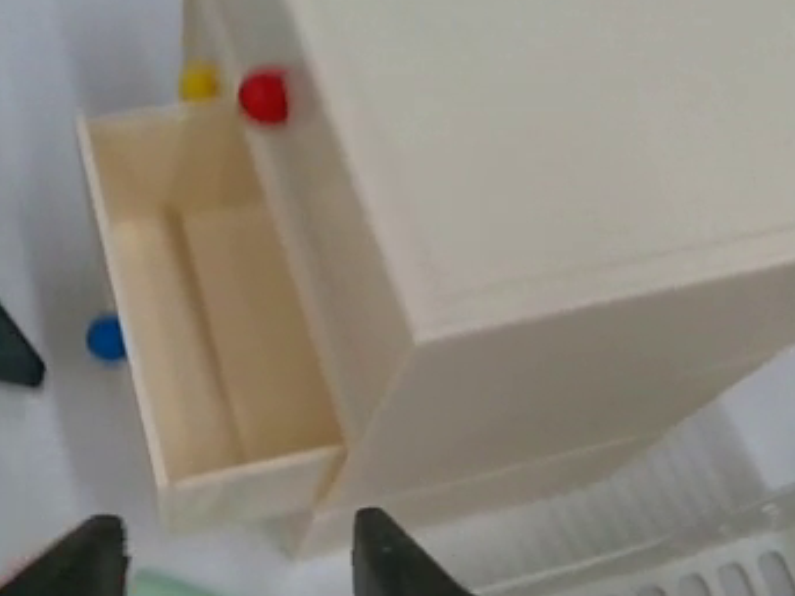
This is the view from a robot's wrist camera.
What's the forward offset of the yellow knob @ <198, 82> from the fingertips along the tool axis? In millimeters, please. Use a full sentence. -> Looking down the gripper's axis, the fingertips are behind the yellow knob @ <198, 82> by 279 millimetres.
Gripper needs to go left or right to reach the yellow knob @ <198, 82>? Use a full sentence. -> To line up with the yellow knob @ <198, 82>, the gripper must shift left.
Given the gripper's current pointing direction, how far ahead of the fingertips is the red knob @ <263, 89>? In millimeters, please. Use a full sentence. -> Along the tool axis, the red knob @ <263, 89> sits beyond the tool tip by 183 millimetres.
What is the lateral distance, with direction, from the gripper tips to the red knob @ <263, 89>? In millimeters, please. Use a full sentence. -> Centering the tool tip on the red knob @ <263, 89> calls for a sideways translation of 3 millimetres to the right.
